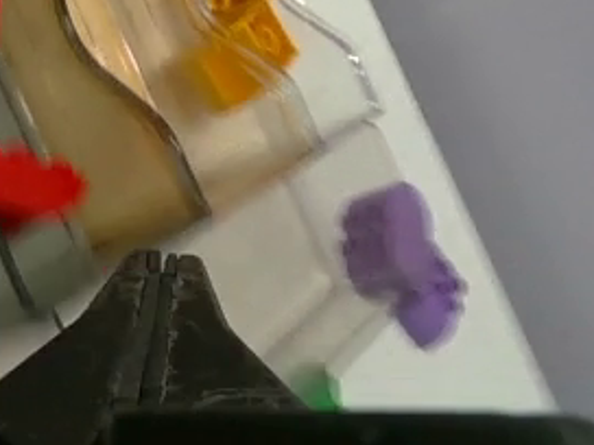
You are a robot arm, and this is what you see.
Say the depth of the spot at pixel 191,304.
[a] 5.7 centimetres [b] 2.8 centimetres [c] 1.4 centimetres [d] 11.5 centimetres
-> [d] 11.5 centimetres
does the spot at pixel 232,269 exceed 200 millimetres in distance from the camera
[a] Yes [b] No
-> [a] Yes
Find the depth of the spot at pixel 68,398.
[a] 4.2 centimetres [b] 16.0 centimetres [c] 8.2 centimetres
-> [c] 8.2 centimetres
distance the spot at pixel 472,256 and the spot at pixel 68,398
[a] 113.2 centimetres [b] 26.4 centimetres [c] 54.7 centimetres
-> [c] 54.7 centimetres
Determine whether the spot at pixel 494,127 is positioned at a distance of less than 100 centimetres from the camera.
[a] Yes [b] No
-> [a] Yes
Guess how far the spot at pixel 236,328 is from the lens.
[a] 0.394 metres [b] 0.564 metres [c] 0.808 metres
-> [a] 0.394 metres
